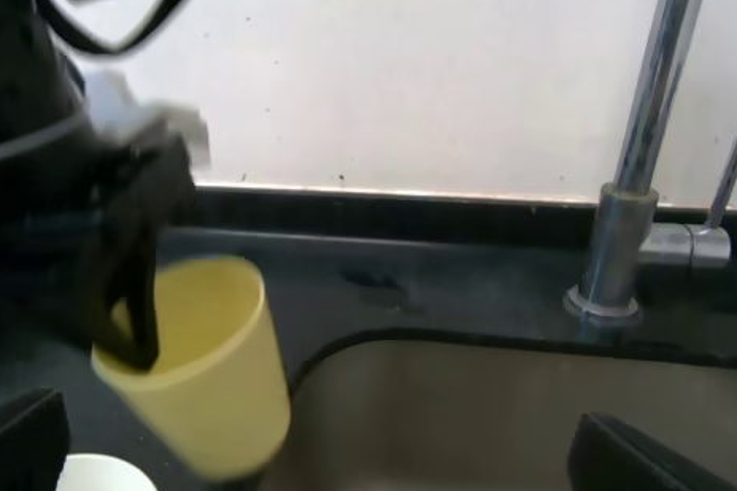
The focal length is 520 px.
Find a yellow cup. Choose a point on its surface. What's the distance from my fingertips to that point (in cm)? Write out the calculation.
Where the fingertips would meet: pixel (320, 429), depth ≈ 9.7 cm
Yellow cup: pixel (210, 398), depth ≈ 21.8 cm
Ahead = object depth - fingertip depth = 21.8 - 9.7 = 12.1 cm
Right of the fingertips ≈ -4.5 cm
Down from the fingertips ≈ 3.0 cm
Total distance = sqrt(ahead^2 + right^2 + down^2) = sqrt(12.1^2 + (-4.5)^2 + 3.0^2) = 13.3 cm
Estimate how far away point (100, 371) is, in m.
0.225
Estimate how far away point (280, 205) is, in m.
0.524
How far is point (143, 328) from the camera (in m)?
0.233
